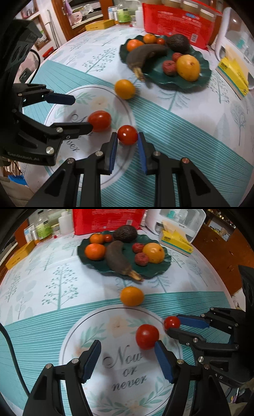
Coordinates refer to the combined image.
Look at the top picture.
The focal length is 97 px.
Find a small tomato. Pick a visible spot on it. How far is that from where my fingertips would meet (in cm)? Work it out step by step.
Where the fingertips would meet: pixel (128, 136), depth: about 12.9 cm
Small tomato: pixel (127, 135), depth: about 11.7 cm
Forward = object depth - fingertip depth = 11.7 - 12.9 = -1.2 cm
Right of the fingertips: about -0.1 cm
Down from the fingertips: about -0.5 cm
Total distance = sqrt(forward^2 + right^2 + down^2) = sqrt((-1.2)^2 + (-0.1)^2 + (-0.5)^2) = 1.3 cm
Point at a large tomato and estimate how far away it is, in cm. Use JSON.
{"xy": [99, 119], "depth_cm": 12.7}
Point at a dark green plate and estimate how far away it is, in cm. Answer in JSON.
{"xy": [204, 76], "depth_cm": 15.4}
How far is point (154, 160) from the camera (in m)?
0.07
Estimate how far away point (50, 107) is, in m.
0.18
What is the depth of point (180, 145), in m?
0.12
